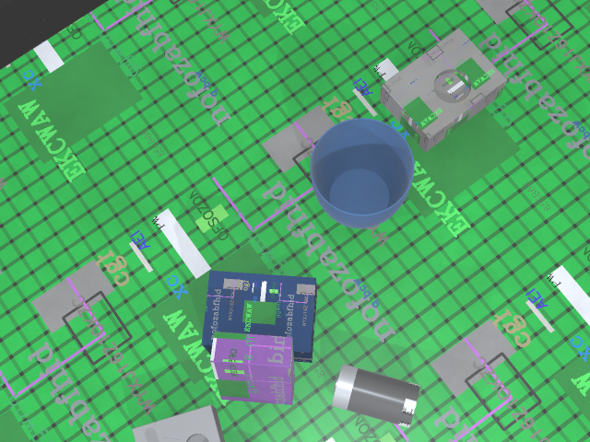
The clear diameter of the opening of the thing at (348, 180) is 3.0 inches.
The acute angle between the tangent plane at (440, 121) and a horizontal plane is 0 degrees.
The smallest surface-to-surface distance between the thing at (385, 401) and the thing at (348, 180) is 4.2 inches.
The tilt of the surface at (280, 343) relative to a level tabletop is 13 degrees.
